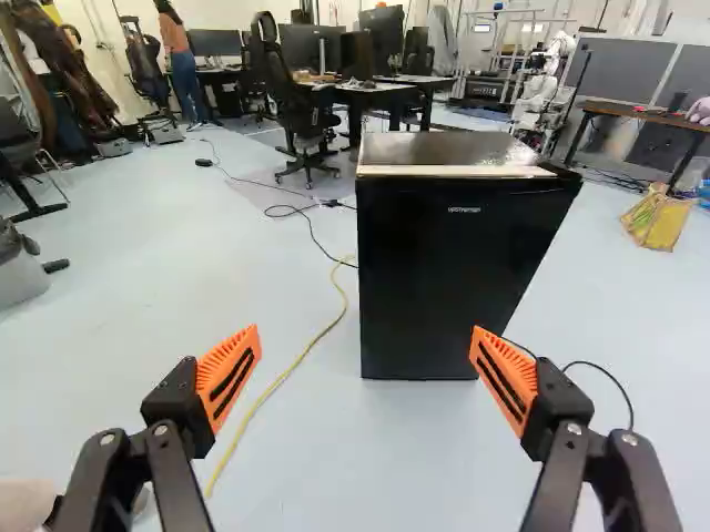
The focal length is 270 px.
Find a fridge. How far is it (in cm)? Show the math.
Pixel: (460, 278)
Edges: (357, 254), (545, 254)
Span in the image = 545 - 357 = 188 px
Actual span ≈ 45.1 cm
Distance from the camera = focal length * actual span / span in the image = 270 * 45.1 / 188 = 64.8 cm
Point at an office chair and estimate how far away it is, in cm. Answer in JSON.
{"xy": [301, 126], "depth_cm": 205.5}
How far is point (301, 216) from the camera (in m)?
2.040
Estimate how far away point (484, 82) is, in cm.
545.9
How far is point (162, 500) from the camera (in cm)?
8.0
